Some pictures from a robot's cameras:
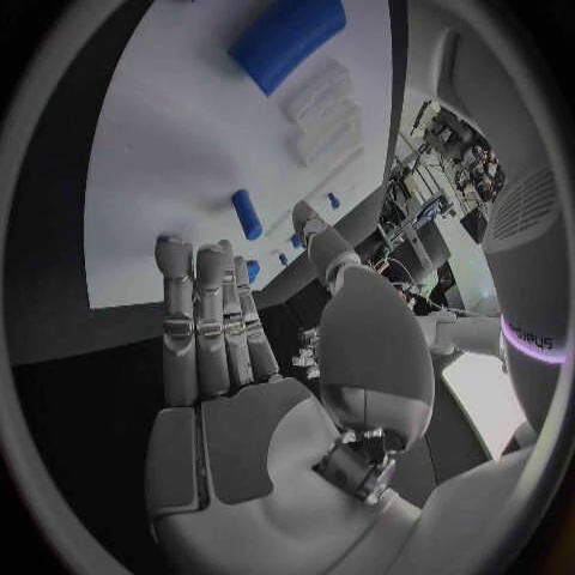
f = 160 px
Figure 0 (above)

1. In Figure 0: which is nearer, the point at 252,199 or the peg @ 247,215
peg @ 247,215
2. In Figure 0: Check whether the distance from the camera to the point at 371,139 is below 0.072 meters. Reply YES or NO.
NO
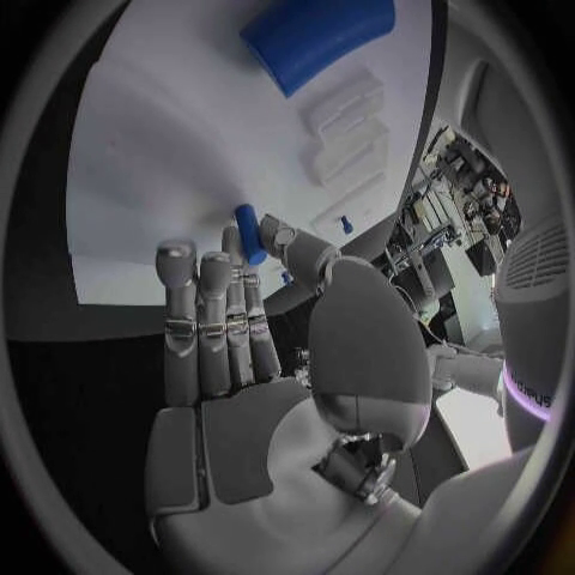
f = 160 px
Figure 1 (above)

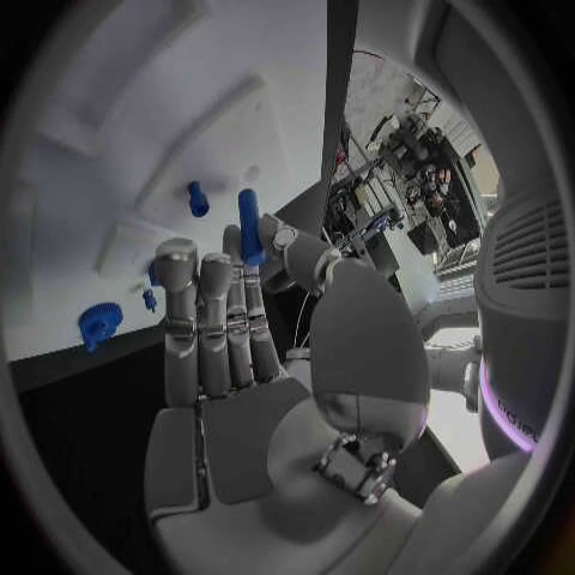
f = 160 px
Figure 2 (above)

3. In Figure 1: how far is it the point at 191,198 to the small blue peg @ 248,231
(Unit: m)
0.052
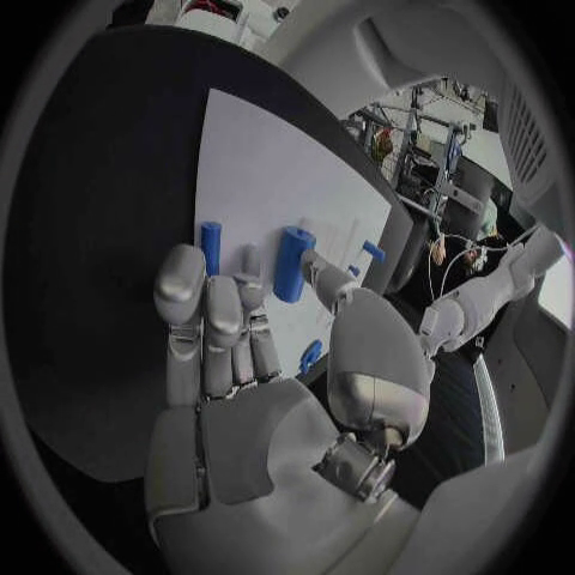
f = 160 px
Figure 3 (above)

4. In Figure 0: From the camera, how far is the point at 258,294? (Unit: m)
0.489
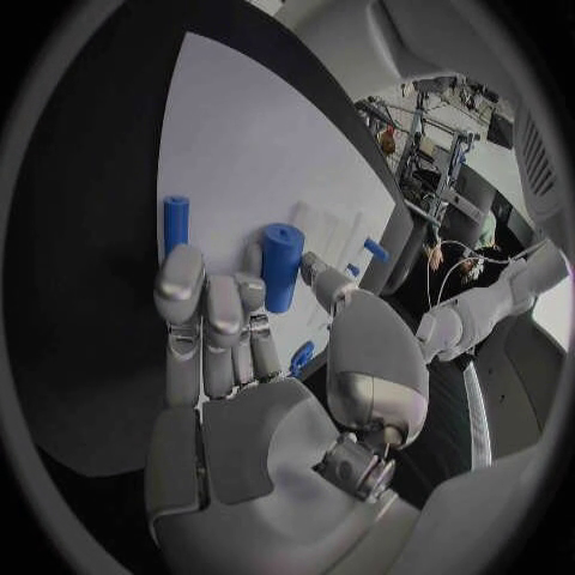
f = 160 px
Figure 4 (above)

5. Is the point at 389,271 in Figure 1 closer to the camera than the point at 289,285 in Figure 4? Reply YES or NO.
NO
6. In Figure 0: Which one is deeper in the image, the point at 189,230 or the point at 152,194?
point at 189,230
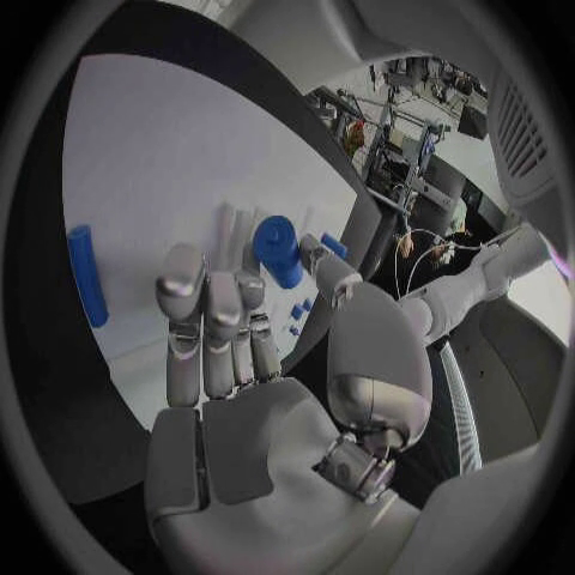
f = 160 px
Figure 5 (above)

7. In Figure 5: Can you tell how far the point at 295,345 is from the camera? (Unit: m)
0.477
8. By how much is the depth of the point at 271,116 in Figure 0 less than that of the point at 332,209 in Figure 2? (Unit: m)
1.106
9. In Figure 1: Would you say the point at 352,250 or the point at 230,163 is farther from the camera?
point at 352,250
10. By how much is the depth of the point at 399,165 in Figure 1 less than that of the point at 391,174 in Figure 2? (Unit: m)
1.995
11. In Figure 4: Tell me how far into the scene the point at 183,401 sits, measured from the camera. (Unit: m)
0.067
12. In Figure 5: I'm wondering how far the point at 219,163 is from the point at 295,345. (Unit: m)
0.444
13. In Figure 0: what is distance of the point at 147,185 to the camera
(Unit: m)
0.089
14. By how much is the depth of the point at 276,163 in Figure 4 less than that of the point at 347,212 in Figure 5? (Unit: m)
0.188
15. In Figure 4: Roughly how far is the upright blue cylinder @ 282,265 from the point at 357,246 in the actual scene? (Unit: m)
0.177
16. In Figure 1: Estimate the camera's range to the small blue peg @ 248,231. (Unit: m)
0.117
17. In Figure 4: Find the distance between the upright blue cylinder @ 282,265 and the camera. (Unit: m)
0.126
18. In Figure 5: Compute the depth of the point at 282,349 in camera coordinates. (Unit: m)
0.387
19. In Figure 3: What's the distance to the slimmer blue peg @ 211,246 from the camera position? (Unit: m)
0.098
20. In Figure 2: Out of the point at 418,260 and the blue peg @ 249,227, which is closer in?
blue peg @ 249,227
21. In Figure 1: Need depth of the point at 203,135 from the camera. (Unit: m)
0.074
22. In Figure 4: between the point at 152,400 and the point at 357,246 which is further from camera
point at 357,246
